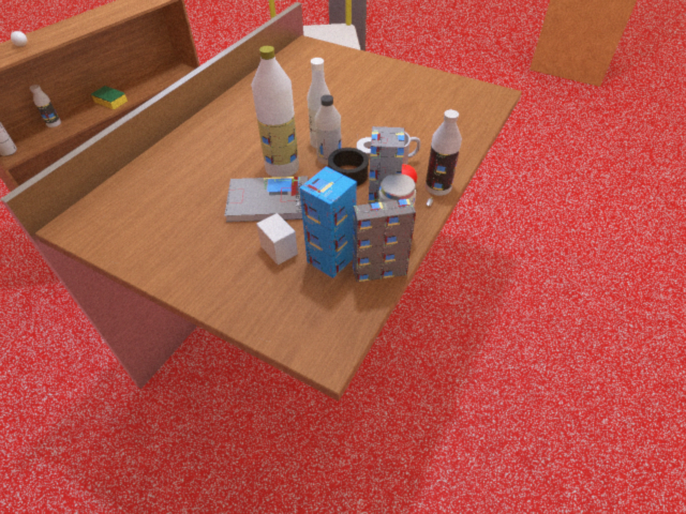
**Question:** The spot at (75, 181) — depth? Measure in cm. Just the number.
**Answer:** 114.7

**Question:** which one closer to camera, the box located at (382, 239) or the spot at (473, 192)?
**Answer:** box located at (382, 239)

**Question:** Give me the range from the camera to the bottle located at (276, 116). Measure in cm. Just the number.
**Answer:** 109.0

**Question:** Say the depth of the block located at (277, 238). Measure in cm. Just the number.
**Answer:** 98.8

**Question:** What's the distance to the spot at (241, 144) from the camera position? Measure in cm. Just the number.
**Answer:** 131.9

